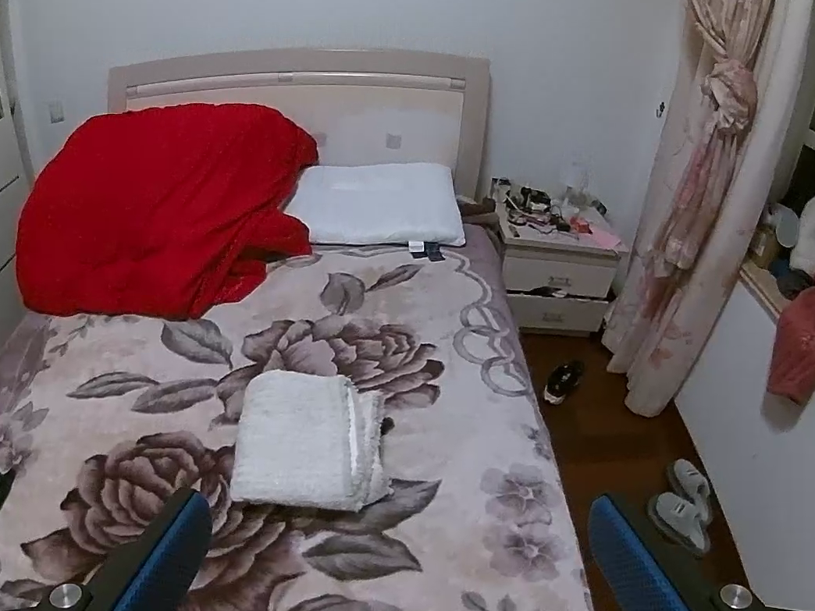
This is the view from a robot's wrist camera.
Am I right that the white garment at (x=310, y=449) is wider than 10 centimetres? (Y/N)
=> Y
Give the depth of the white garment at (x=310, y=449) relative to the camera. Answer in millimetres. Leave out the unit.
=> 781
